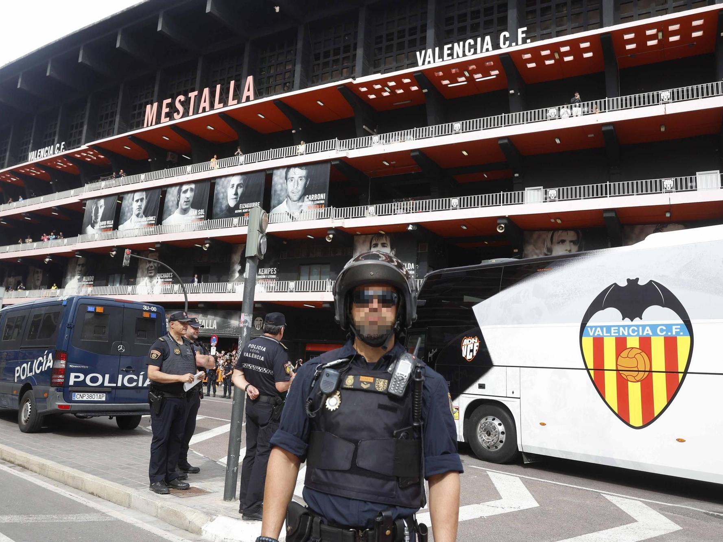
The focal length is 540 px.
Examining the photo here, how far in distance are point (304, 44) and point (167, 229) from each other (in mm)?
14031

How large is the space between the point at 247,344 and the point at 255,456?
116 cm

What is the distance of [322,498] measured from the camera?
2.01 metres

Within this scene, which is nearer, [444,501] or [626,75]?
[444,501]

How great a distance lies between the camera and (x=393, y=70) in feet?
94.3

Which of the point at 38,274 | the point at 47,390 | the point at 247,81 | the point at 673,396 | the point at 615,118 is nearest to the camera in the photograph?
the point at 673,396

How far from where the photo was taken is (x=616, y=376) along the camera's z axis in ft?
27.6

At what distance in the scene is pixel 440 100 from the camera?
27130mm

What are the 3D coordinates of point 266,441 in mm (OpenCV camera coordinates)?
(-932, 1668, 5266)

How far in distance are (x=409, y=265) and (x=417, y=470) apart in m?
24.3

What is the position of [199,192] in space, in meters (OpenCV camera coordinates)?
(-10.01, -4.87, 33.13)

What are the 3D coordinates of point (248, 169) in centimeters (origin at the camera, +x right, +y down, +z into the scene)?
(-650, -586, 3100)

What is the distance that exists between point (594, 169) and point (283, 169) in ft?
51.4

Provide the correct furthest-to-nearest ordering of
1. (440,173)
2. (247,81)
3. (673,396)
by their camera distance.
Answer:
(247,81), (440,173), (673,396)

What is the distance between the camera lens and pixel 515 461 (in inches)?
409

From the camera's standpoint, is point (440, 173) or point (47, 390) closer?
point (47, 390)

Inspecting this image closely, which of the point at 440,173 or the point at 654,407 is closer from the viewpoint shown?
the point at 654,407

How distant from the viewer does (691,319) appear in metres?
7.78

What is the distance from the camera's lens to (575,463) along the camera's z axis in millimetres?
10514

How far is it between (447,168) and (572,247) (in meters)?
7.35

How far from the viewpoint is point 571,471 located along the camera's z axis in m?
9.65

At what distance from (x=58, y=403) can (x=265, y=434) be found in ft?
19.5

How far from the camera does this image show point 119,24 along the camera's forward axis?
37.4 metres
